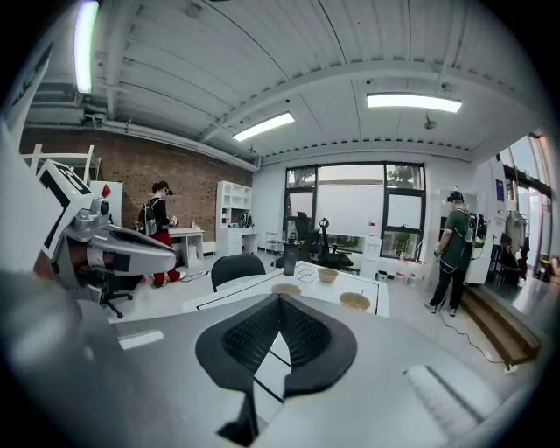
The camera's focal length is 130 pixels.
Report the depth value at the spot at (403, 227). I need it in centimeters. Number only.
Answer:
224.0
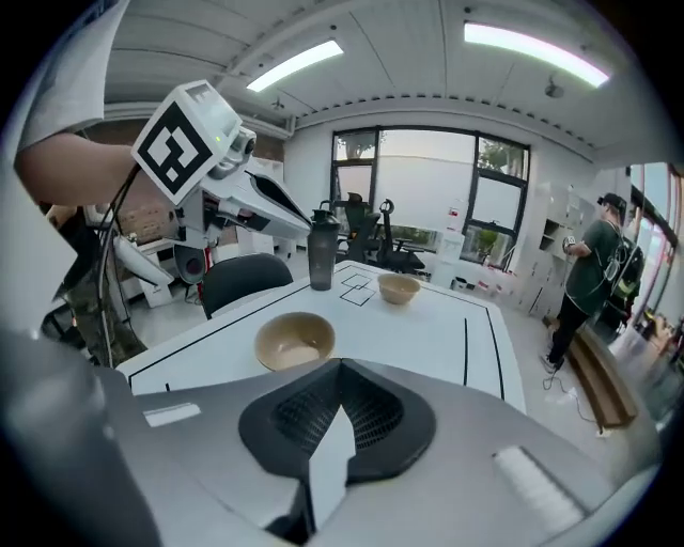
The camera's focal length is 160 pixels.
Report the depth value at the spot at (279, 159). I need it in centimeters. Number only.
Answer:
286.9
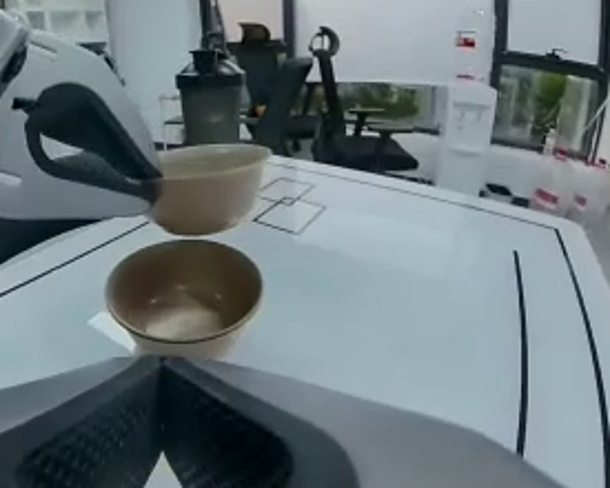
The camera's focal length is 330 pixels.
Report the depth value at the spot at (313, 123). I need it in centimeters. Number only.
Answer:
250.3
